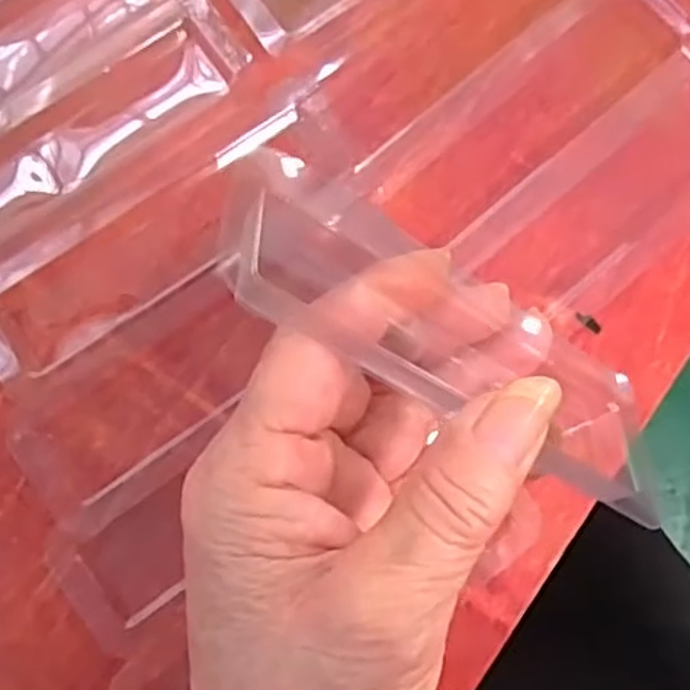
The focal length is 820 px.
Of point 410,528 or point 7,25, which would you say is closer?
point 410,528

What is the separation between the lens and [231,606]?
0.17 m

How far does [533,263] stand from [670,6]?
0.338 ft

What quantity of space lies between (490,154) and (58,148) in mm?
148

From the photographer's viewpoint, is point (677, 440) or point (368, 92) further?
point (677, 440)

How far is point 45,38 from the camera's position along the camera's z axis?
28.4 cm

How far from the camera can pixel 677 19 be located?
0.28 metres

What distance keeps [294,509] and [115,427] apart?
11.0 cm

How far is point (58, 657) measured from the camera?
0.25 metres

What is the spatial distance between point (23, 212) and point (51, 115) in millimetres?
36

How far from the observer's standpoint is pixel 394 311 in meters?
0.20

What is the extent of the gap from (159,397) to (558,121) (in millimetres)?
165

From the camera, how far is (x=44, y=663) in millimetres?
252

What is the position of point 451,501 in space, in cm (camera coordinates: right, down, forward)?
(2.1, 3.2, 16.7)

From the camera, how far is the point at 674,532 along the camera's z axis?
94.4cm

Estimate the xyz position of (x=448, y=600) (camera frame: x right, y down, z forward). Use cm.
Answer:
(2.0, 5.1, 16.4)

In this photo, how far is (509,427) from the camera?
0.17 meters

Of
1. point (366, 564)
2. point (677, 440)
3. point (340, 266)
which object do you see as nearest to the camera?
point (366, 564)

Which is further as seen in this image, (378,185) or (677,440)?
(677,440)

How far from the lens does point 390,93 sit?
0.28 metres

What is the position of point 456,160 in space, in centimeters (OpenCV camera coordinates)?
(3.8, -6.2, 27.8)

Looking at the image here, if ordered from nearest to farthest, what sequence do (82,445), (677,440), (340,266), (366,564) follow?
(366,564) < (340,266) < (82,445) < (677,440)

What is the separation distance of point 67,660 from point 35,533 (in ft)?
0.13
